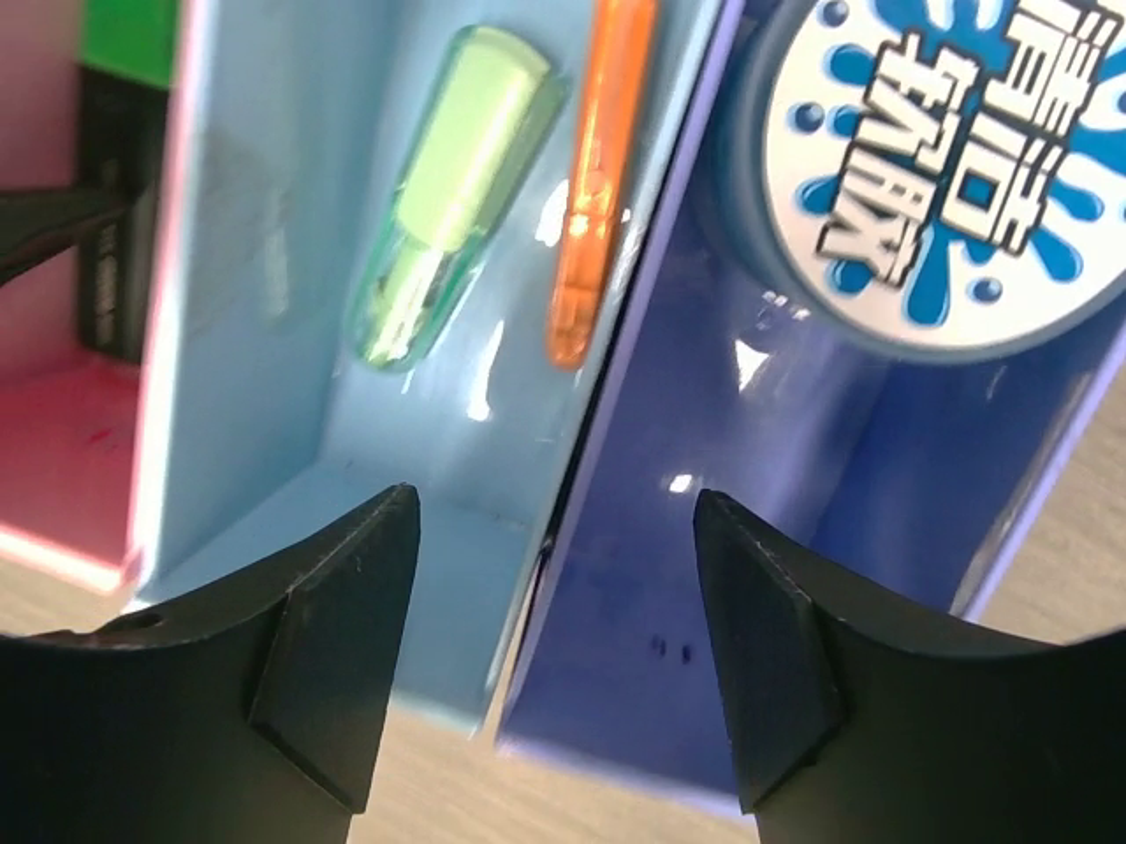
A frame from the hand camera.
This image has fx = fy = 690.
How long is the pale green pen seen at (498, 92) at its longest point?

8.9 centimeters

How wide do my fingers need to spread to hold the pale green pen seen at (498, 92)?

2.5 centimeters

